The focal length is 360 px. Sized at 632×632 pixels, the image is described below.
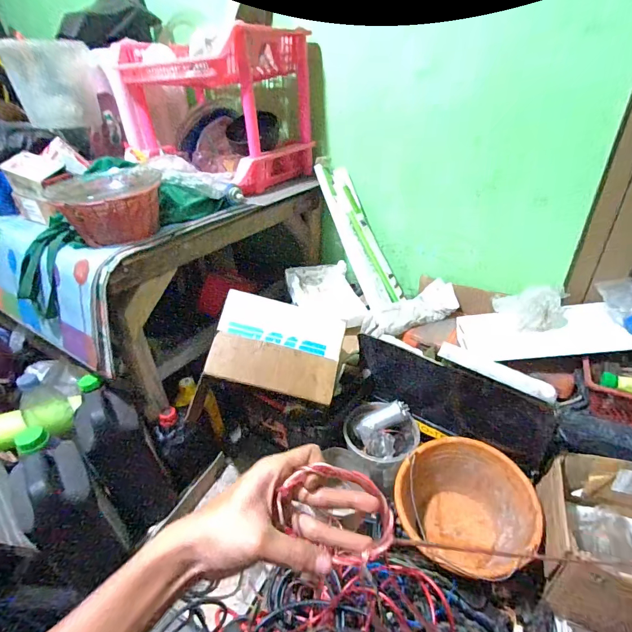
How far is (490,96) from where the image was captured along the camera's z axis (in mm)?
815

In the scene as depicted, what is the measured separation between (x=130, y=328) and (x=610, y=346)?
3.316 feet

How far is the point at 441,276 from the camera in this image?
1.053 metres

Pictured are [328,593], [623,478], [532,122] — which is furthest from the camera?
[532,122]

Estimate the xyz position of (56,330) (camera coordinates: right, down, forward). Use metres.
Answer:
(-0.566, 0.031, 0.792)

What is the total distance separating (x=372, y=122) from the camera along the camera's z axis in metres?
0.978

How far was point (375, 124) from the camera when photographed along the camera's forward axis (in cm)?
97.7

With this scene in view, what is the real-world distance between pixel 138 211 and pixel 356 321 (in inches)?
23.56

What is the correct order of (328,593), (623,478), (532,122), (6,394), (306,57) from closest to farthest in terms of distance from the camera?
(328,593)
(623,478)
(532,122)
(306,57)
(6,394)

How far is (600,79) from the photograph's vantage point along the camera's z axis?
70.1 centimetres

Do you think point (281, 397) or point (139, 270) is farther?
point (281, 397)

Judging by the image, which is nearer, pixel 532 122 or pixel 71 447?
pixel 71 447

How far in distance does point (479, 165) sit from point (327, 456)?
2.623 ft

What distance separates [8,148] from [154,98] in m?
0.401

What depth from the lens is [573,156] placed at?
2.541 feet

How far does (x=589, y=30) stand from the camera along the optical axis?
682 millimetres

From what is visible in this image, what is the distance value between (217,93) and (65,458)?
1.167m

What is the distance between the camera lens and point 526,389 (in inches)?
24.78

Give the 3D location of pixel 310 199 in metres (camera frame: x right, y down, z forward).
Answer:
(-0.018, -0.347, 1.080)

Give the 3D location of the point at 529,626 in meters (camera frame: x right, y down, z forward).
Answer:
(0.362, 0.528, 0.617)

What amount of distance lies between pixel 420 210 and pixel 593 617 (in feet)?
3.092

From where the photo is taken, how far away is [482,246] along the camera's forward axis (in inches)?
37.95

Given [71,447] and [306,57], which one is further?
[306,57]
